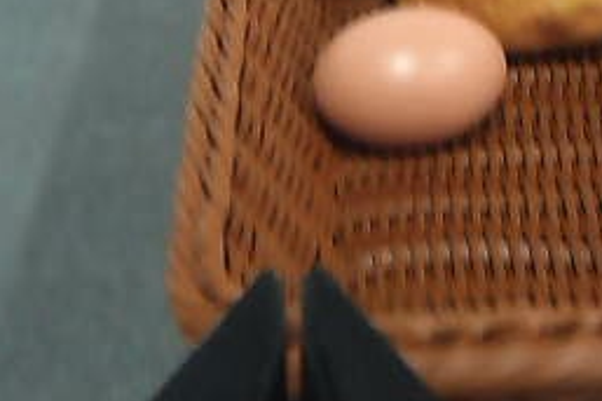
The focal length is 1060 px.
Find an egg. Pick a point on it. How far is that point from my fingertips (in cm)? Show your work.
Where the fingertips would meet: pixel (302, 301), depth ≈ 12.3 cm
Egg: pixel (408, 73), depth ≈ 30.9 cm
Forward = object depth − fingertip depth = 30.9 − 12.3 = 18.6 cm
Right of the fingertips ≈ 3.2 cm
Down from the fingertips ≈ -2.1 cm
Distance = √(forward² + right² + down²) = √(18.6² + 3.2² + (-2.1)²) = 19.0 cm
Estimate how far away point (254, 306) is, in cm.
11.1
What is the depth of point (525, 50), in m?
0.354
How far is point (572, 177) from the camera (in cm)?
31.3
